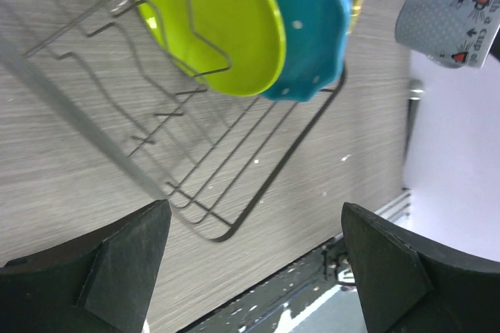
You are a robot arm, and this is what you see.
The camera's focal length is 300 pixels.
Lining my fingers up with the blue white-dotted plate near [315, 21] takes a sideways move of 5 cm to the right.
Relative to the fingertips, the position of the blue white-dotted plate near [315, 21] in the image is higher.
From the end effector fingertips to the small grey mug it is 27 cm.
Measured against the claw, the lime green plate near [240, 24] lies left.
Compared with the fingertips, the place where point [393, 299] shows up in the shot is lower.
